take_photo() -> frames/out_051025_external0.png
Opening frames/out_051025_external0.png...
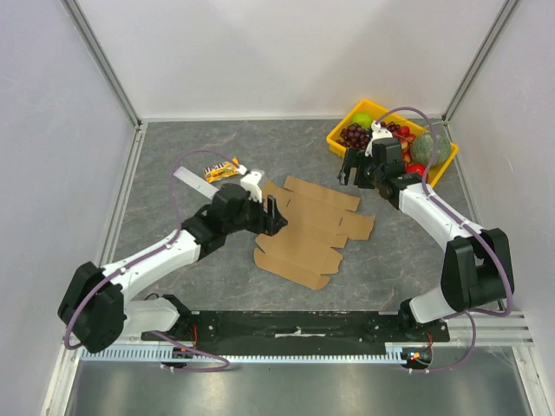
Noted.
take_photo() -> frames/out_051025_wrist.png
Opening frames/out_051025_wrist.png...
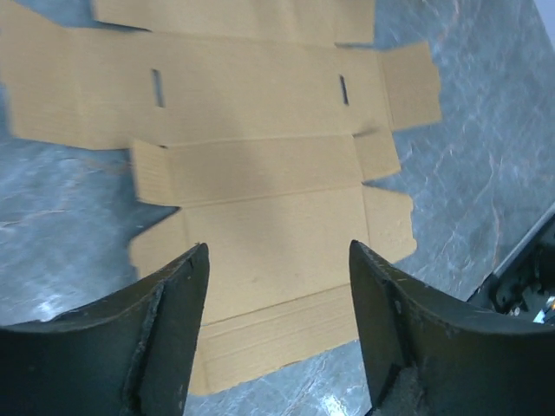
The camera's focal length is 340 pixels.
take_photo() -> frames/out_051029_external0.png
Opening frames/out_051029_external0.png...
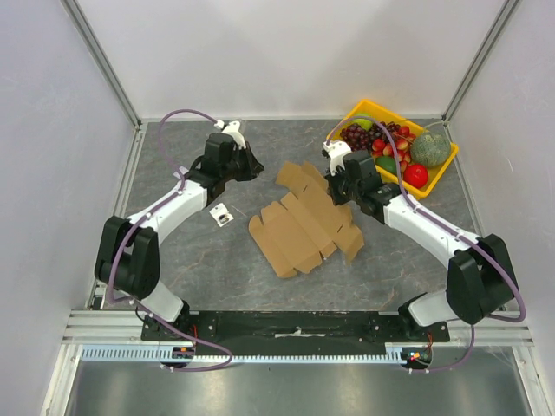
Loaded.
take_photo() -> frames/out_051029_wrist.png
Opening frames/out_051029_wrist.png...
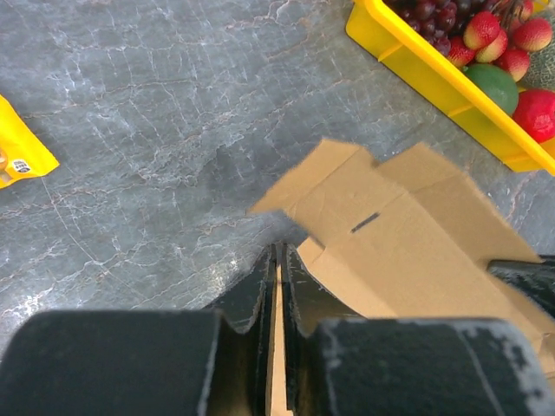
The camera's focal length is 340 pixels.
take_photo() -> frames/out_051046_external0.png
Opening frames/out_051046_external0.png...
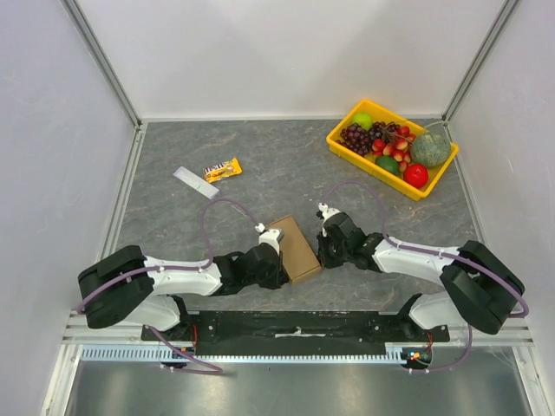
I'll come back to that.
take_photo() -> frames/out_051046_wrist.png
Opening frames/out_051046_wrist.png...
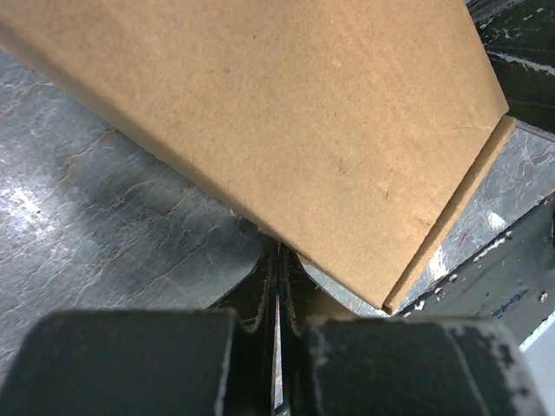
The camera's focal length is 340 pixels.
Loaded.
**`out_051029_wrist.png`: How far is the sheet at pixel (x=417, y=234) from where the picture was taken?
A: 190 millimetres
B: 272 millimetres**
B: 272 millimetres

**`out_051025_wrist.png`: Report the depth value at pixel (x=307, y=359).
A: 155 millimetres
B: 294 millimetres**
B: 294 millimetres

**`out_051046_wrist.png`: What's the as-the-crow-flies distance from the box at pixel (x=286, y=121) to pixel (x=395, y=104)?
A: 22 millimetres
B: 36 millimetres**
B: 36 millimetres

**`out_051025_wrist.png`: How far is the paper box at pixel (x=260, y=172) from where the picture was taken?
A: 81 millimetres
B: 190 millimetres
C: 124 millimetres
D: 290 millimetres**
D: 290 millimetres

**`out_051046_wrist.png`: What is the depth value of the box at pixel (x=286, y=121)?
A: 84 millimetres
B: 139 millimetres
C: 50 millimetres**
A: 84 millimetres

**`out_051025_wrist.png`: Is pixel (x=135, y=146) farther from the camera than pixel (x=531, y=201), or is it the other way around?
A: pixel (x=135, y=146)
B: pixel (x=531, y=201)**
B: pixel (x=531, y=201)

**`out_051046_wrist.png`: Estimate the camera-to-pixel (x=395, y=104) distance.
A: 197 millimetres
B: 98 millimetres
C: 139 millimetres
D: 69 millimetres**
B: 98 millimetres

